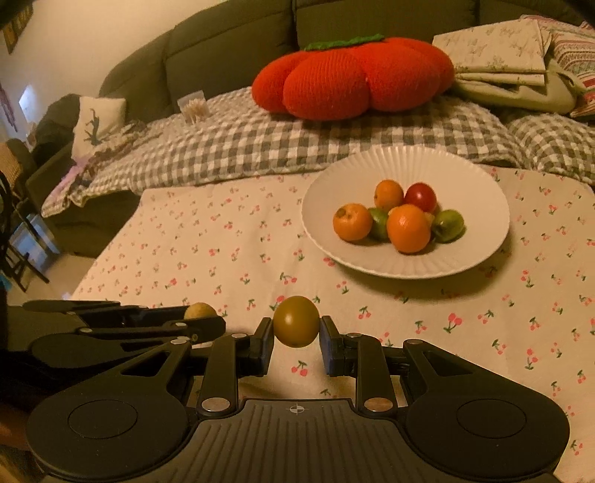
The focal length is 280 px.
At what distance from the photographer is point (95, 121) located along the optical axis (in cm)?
93.5

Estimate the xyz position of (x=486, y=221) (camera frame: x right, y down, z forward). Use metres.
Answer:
(0.177, -0.034, 0.217)

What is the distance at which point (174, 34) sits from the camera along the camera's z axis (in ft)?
2.674

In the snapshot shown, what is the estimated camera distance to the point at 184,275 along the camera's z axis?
1.043 feet

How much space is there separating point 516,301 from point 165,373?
25.3 cm

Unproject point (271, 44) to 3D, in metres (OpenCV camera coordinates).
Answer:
(-0.088, -0.698, 0.710)

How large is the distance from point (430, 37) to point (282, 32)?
1.536 feet

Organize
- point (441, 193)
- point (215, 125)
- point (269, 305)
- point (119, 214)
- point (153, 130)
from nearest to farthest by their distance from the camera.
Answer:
point (269, 305)
point (441, 193)
point (215, 125)
point (119, 214)
point (153, 130)

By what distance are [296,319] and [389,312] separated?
0.113 meters

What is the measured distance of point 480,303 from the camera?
0.195 meters

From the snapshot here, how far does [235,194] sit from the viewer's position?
41.9cm

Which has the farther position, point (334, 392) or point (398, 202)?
point (398, 202)

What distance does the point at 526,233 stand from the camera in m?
0.224

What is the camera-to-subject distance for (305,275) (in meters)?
0.269

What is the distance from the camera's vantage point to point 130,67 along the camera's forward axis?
907 mm

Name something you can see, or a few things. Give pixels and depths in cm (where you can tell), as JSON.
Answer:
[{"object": "olive-green round fruit", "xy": [296, 325], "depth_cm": 13.3}, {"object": "white ribbed plate", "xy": [483, 186], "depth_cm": 24.1}, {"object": "floor", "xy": [48, 275]}]

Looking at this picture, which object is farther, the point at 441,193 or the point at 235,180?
the point at 235,180

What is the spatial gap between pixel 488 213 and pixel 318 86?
267mm
